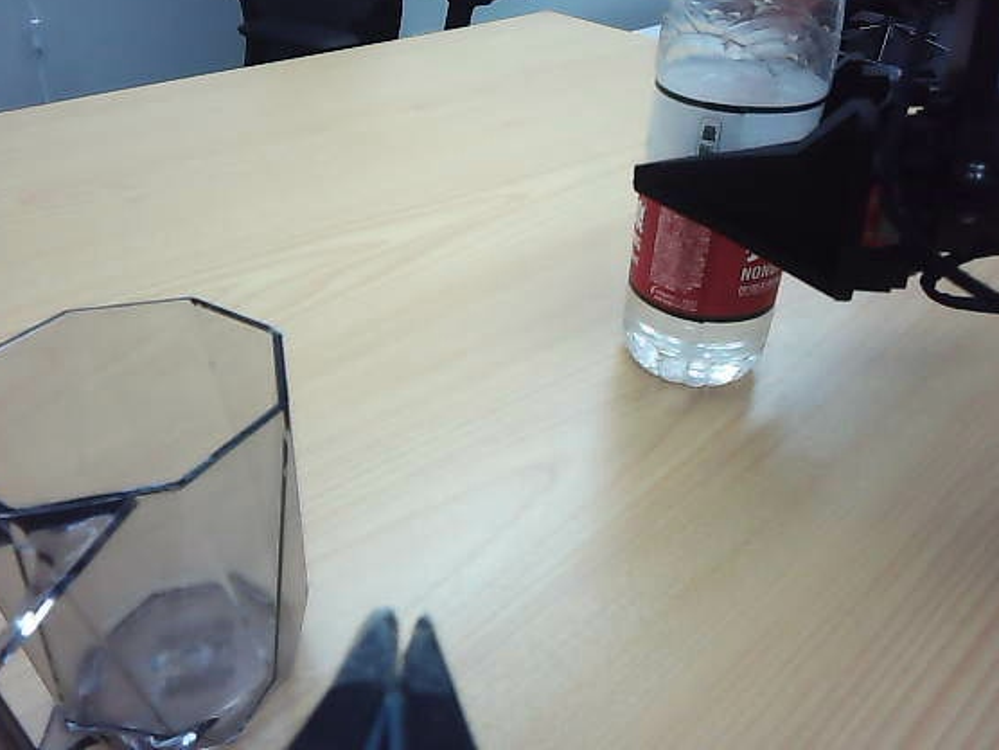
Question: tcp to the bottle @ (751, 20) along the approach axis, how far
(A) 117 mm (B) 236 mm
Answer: B

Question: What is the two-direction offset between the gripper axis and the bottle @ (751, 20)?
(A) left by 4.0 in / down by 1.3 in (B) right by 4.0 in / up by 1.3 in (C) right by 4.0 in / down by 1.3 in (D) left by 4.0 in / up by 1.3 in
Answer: B

